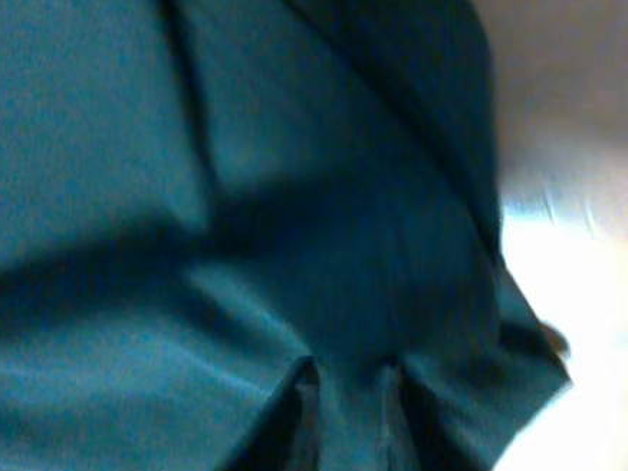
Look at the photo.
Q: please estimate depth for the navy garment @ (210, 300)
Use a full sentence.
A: The z-distance from the camera to the navy garment is 13.2 centimetres.
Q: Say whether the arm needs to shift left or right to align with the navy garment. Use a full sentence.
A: Compared with the jaws, the navy garment is off to the left.
